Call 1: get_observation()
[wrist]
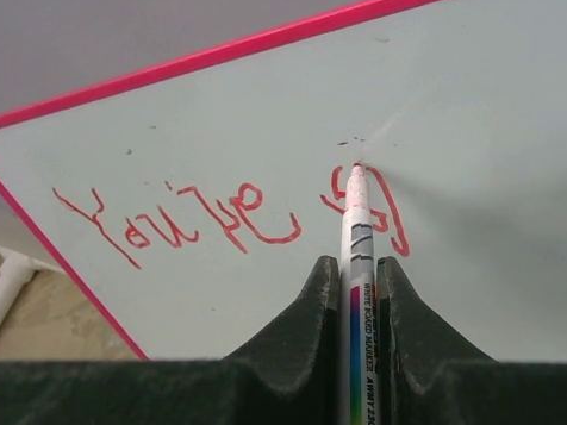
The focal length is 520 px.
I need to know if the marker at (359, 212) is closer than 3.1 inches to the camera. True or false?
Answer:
false
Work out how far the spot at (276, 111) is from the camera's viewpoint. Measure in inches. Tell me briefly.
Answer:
Maybe 7.9 inches.
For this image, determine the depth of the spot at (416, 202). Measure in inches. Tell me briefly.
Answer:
Estimated at 7.8 inches.
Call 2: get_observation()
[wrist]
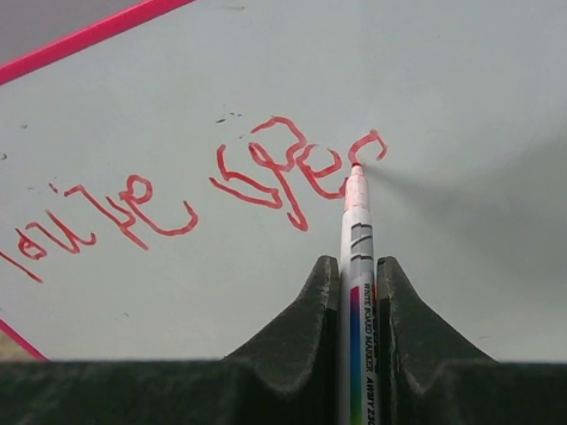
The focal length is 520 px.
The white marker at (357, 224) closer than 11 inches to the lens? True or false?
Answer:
true
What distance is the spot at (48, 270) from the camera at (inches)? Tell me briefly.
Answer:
About 11.0 inches.
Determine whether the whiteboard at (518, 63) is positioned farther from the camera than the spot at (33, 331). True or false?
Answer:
false
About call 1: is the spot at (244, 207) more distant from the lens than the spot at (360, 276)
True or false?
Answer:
true
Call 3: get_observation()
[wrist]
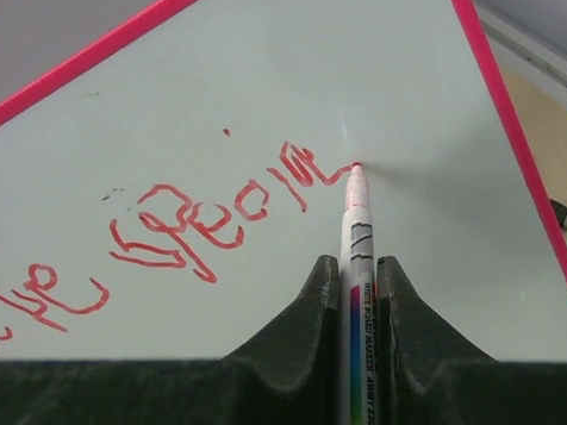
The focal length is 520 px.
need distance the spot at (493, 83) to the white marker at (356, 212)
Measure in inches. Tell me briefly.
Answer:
Around 2.7 inches.
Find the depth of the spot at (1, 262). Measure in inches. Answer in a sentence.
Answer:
The spot at (1, 262) sits about 9.3 inches away.
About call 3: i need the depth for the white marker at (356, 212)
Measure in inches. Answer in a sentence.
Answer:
The depth is 6.2 inches.
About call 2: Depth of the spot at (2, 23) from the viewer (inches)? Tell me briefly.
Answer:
Estimated at 22.1 inches.
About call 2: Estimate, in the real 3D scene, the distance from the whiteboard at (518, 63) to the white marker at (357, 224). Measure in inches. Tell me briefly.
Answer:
Roughly 2.9 inches in a straight line.
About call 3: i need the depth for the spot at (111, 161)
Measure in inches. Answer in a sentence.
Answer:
It's 8.0 inches away.
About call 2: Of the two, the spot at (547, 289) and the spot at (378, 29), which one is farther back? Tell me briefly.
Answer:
Farther: the spot at (547, 289)
